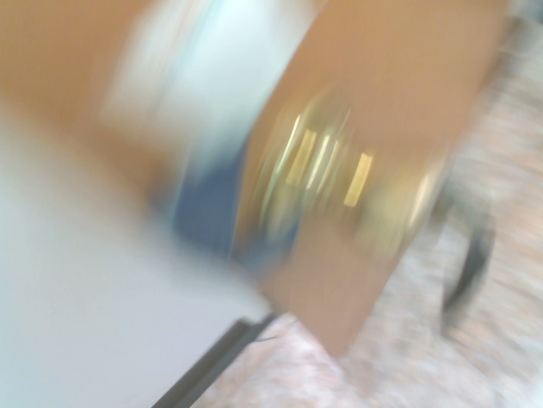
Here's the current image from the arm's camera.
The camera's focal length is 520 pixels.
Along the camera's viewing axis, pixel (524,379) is 40.6 inches out.
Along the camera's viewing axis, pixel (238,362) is 44.0 inches out.
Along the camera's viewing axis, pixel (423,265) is 44.4 inches out.
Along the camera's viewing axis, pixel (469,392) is 40.8 inches out.
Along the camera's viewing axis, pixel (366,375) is 42.2 inches out.
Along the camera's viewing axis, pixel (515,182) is 44.9 inches out.
